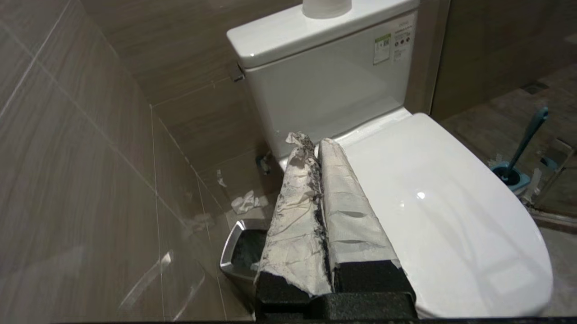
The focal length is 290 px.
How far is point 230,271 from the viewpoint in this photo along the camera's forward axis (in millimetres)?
796

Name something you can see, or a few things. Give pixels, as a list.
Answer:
- white roll (326, 6)
